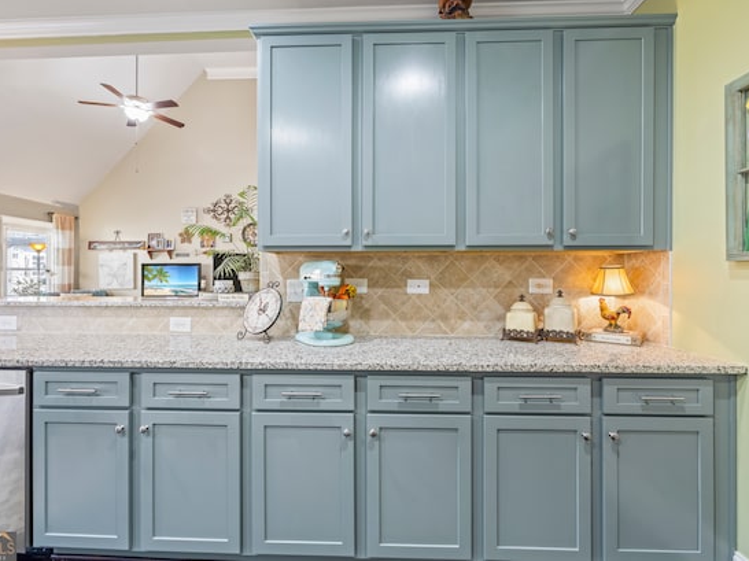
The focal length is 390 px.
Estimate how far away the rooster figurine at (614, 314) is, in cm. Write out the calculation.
Edges: (605, 298), (605, 330)
Real span ≈ 16.5 cm
Span in the image = 330 - 298 = 32 px
Distance = focal length * real span / span in the image = 390 * 16.5 / 32 = 201.1 cm
